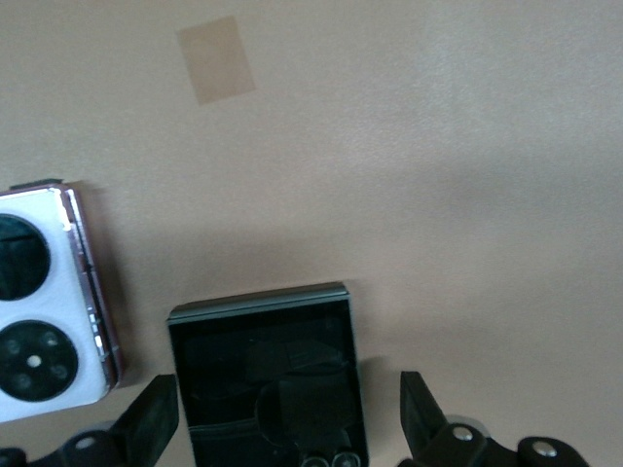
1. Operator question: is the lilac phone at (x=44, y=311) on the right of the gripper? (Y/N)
N
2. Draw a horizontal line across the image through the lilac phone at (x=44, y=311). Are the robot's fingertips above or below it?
below
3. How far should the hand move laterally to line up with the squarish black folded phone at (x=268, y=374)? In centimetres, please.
0.8 centimetres left
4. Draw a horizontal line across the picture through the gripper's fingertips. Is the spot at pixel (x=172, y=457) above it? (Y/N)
N
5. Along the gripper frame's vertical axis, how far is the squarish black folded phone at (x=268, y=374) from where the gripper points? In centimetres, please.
0.9 centimetres up
